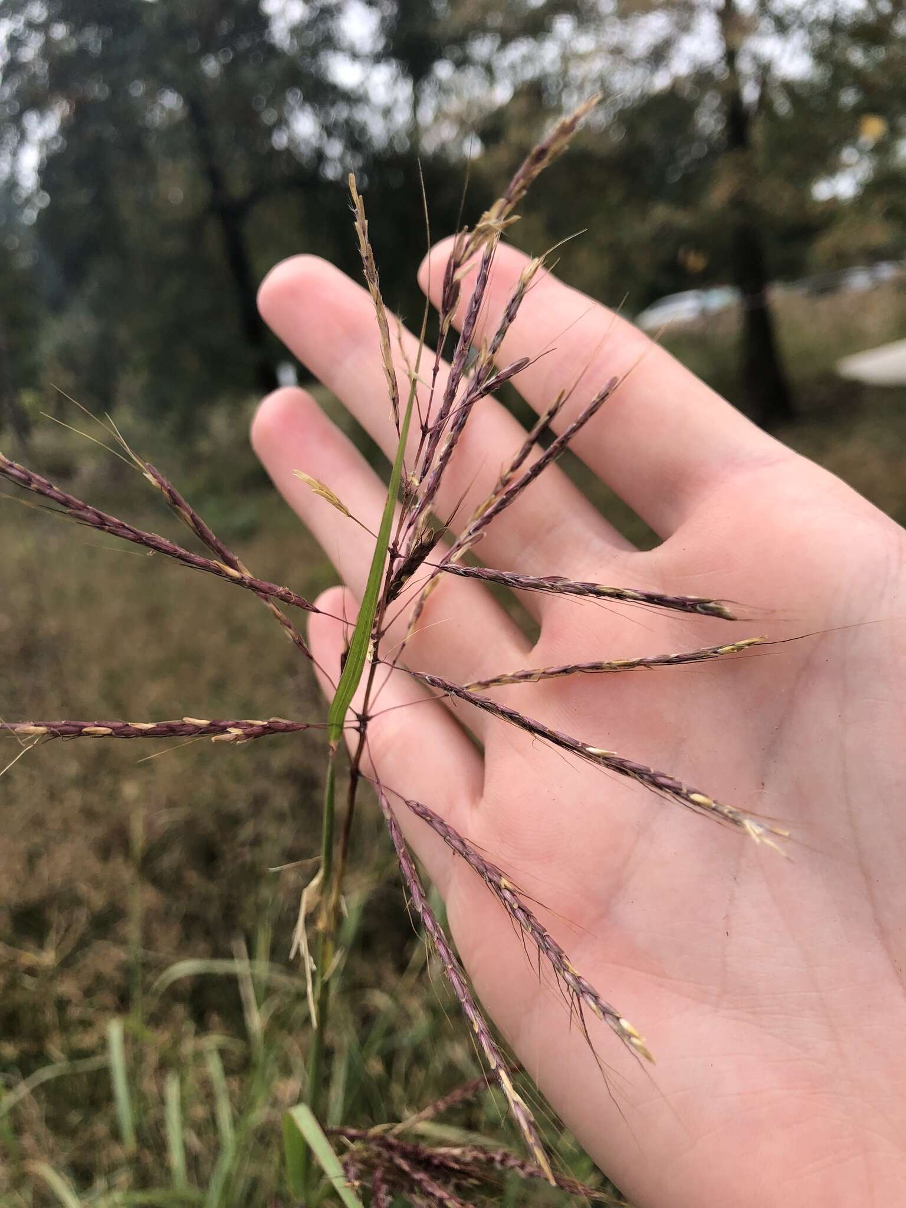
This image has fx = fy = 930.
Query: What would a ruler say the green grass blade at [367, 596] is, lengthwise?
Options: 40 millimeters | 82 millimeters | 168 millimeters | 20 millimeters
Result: 82 millimeters
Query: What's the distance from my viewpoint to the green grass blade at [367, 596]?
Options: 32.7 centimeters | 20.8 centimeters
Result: 20.8 centimeters
